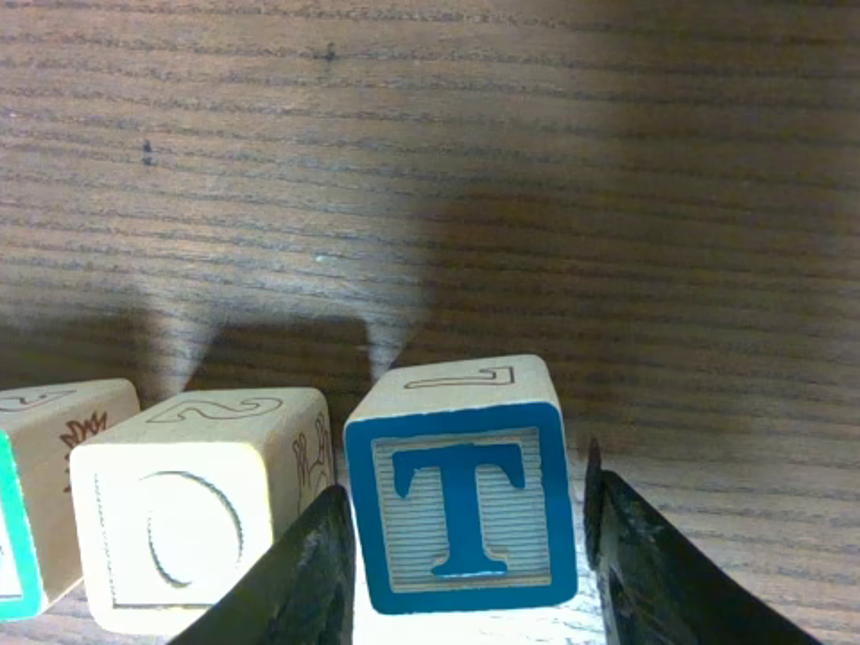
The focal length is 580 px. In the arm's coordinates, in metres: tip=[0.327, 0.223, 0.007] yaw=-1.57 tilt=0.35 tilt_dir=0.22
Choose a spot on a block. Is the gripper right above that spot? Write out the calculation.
Block: pixel (454, 429)
Going straight down, the gripper lands at: (457, 533)
Offset right in the picture ≈ 0.000 m
Offset up in the picture ≈ 0.021 m
Picture right, in the arm's axes = (cos(yaw), sin(yaw)) = (cos(-1.57), sin(-1.57)) = (0.001, -1.000)
Picture up, in the arm's axes = (-sin(yaw), cos(yaw)) = (1.000, 0.001)
Move = offset right * picture right + offset up * picture up = 0.000 * (0.001, -1.000) + 0.021 * (1.000, 0.001) = (0.021, 0.000) m
New position = tip + move = (0.327, 0.223) + (0.021, 0.000) = (0.348, 0.223) m
Distance to move = sqrt(0.021^2 + 0.000^2) = 0.021 m
Lined up (within 0.02 m)? 0.021 >= 0.02, so no
